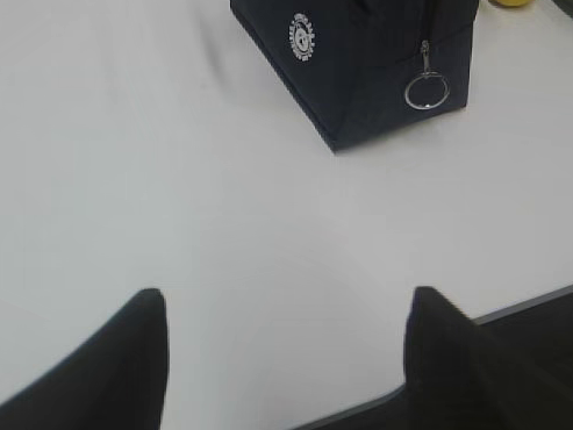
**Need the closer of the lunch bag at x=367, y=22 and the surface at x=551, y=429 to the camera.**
surface at x=551, y=429

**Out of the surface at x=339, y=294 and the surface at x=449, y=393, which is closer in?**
surface at x=449, y=393

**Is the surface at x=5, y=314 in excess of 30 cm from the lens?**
yes

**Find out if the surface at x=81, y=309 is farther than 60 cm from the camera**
no

